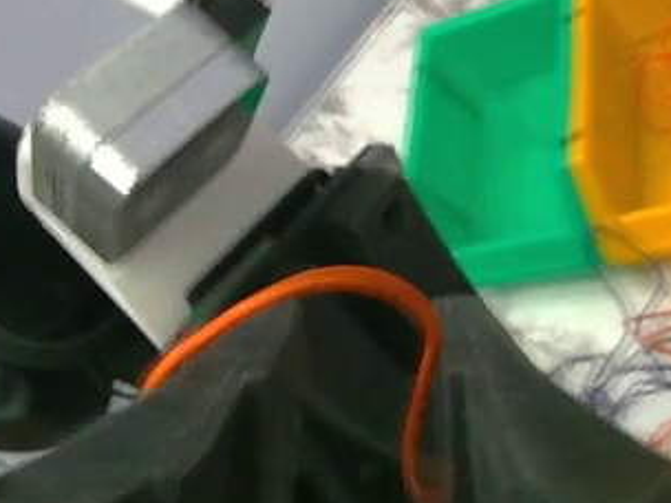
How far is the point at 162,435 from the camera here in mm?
88

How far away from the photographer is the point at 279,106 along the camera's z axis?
829 millimetres

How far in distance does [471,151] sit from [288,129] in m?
0.278

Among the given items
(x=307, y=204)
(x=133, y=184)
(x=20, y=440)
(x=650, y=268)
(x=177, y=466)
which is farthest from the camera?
(x=650, y=268)

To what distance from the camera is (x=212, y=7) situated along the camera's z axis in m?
0.175

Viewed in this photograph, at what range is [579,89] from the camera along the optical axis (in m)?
0.483

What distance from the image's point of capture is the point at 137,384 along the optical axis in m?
0.265

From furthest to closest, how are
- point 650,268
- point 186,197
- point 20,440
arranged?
point 650,268 > point 20,440 > point 186,197

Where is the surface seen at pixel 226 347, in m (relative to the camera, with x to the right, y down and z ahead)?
(-0.014, 0.012, 0.117)

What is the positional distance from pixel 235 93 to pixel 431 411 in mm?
87

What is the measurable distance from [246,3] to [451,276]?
3.31 inches

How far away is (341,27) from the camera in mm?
817

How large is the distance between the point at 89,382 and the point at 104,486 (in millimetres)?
233

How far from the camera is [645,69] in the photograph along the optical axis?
21.57 inches

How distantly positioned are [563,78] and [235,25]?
1.184ft

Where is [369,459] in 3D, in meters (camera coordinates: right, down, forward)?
(0.009, 0.052, 0.221)

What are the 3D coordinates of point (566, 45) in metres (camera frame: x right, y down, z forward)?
(0.138, -0.124, 0.505)

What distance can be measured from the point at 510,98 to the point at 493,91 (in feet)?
0.046

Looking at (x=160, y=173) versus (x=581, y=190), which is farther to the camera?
(x=581, y=190)

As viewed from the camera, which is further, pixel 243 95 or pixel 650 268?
pixel 650 268

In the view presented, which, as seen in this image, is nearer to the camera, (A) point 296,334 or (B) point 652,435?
(A) point 296,334

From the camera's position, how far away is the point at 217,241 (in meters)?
0.205

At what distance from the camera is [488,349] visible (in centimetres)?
11.1
